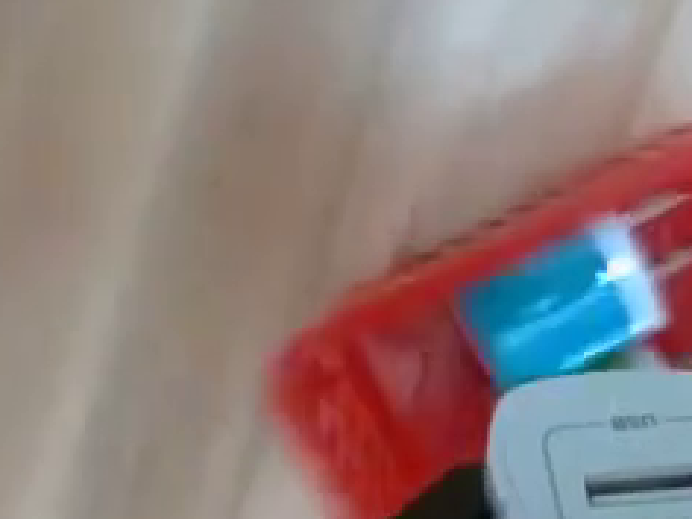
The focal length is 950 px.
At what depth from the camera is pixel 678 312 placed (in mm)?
208

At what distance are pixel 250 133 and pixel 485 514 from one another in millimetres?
117

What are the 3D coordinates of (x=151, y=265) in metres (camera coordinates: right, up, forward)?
(-0.036, -0.002, 0.195)

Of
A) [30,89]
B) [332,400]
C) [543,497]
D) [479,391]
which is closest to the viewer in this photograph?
[543,497]

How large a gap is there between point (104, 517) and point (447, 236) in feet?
0.302

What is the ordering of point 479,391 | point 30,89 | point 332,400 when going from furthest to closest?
point 479,391 > point 30,89 > point 332,400

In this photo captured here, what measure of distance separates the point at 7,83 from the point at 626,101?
0.119m

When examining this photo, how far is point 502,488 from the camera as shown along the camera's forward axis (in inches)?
3.44

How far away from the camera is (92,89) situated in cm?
18.7

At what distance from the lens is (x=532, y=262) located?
6.75 inches

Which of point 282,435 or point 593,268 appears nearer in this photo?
point 593,268

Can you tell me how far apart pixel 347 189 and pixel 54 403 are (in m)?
0.071

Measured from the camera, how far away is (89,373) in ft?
0.651

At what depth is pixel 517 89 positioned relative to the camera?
7.73 inches

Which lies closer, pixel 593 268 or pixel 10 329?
pixel 593 268

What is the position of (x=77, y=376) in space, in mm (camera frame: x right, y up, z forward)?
(-51, -24, 199)

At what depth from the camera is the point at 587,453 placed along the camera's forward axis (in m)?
0.089

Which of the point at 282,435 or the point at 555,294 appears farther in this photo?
the point at 282,435

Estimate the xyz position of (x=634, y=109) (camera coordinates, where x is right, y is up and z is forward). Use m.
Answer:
(0.062, 0.032, 0.200)

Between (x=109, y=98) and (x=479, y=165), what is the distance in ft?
0.233

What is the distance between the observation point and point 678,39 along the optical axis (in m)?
0.198

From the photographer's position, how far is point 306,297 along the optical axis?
20.1 centimetres
